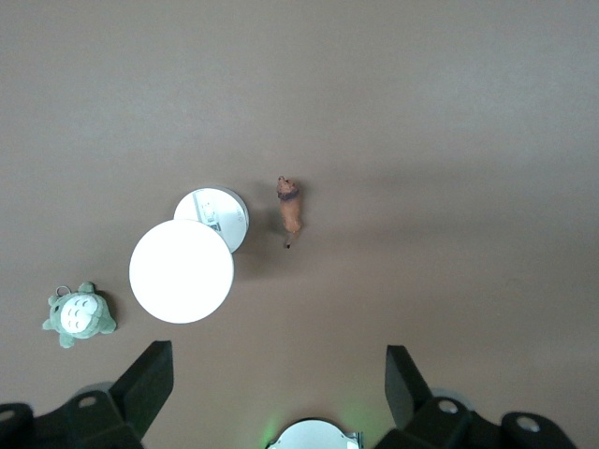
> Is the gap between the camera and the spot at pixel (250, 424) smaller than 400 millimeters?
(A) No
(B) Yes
(A)
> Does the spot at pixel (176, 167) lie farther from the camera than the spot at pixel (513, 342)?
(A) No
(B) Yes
(A)
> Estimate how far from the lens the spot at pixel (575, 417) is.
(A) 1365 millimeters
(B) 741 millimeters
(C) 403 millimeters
(B)
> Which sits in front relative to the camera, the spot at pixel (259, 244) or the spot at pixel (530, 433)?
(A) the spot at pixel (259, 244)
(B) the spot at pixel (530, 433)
(B)
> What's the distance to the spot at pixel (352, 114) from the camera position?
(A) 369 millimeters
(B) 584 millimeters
(B)
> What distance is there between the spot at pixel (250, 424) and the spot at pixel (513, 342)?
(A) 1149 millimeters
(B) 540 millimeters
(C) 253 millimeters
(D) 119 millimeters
(B)
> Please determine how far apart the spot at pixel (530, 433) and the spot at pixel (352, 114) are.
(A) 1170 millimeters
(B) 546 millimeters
(B)
